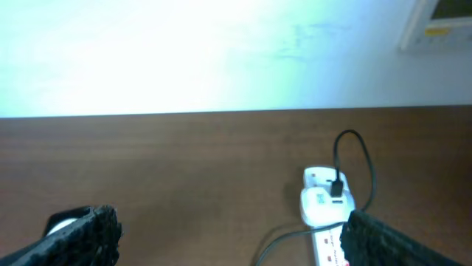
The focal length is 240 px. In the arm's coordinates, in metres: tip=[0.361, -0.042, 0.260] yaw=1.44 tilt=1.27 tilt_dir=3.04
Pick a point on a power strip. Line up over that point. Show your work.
Power strip: at (327, 210)
Going straight down, the gripper lands: below the image
Gap right in the image: about 0.107 m
Gap up in the image: about 0.120 m
Image right, in the arm's axes = (cos(yaw), sin(yaw)) = (cos(1.44), sin(1.44)) = (0.130, 0.991)
Image up, in the arm's axes = (-sin(yaw), cos(yaw)) = (-0.991, 0.130)
Move = gap right * image right + gap up * image up = 0.107 * (0.130, 0.991) + 0.120 * (-0.991, 0.130) = (-0.105, 0.122) m
New position = tip + move = (0.361, -0.042) + (-0.105, 0.122) = (0.256, 0.080) m
Length of the move = sqrt((-0.105)^2 + 0.122^2) = 0.161 m
Lined up to begin with (within 0.02 m)? 0.161 >= 0.02, so no
